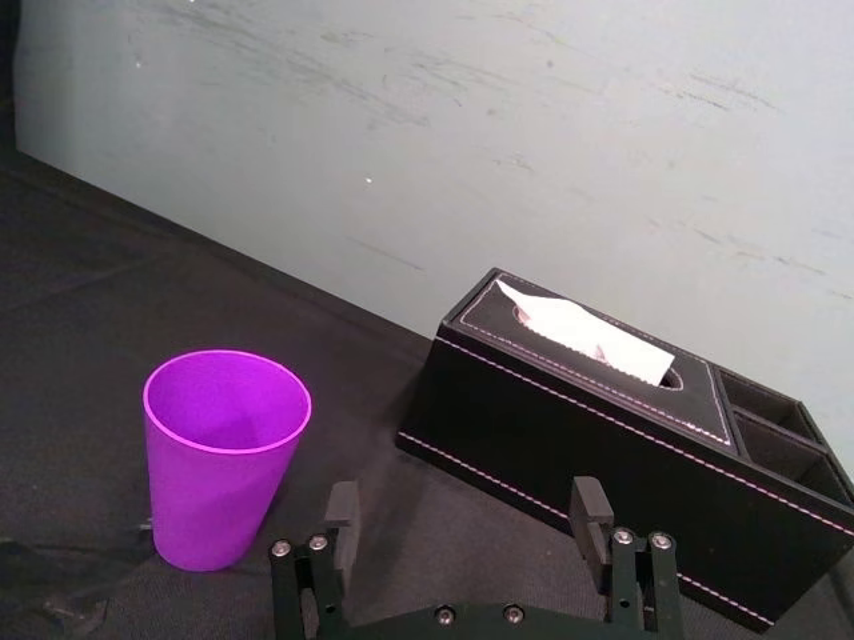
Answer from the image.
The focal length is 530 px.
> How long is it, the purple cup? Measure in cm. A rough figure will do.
10
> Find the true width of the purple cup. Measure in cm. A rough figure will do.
5
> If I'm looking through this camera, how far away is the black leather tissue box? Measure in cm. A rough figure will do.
27
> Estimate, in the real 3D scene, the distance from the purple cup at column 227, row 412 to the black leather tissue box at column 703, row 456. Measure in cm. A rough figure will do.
24
